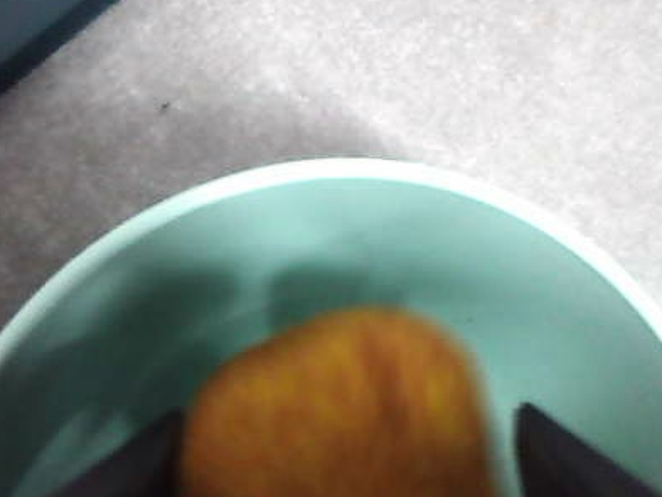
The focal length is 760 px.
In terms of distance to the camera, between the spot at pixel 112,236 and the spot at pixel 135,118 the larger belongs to the spot at pixel 135,118.
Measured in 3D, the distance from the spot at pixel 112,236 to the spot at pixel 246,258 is 3.1 cm.
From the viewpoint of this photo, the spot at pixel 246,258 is 13.7 cm away.
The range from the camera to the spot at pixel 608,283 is 12.2 cm.
